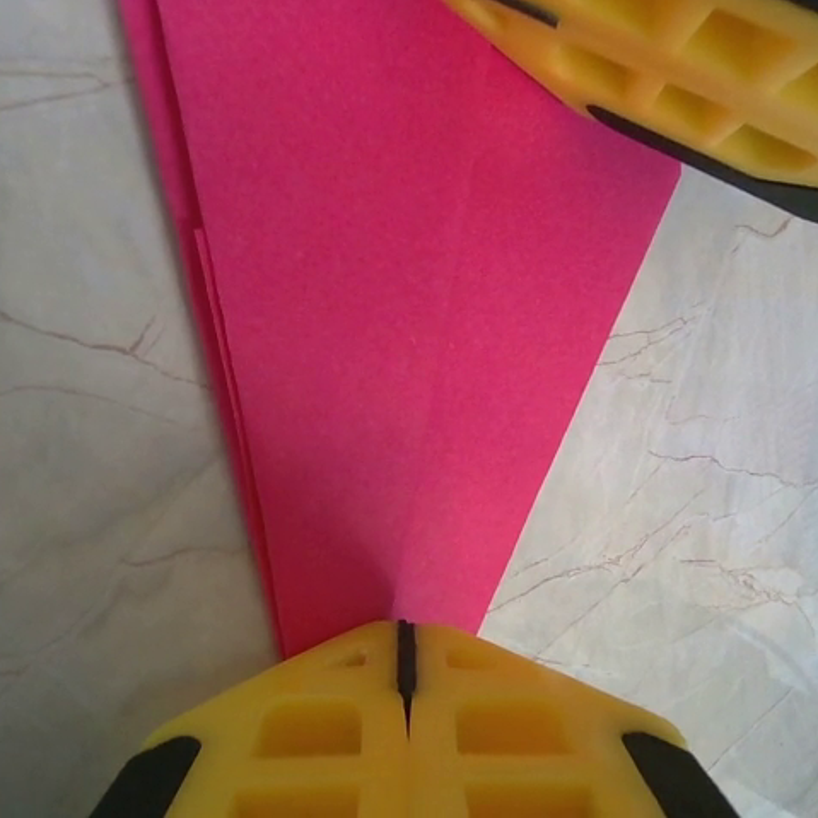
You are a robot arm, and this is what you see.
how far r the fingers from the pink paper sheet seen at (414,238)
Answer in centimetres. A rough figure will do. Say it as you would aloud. six centimetres
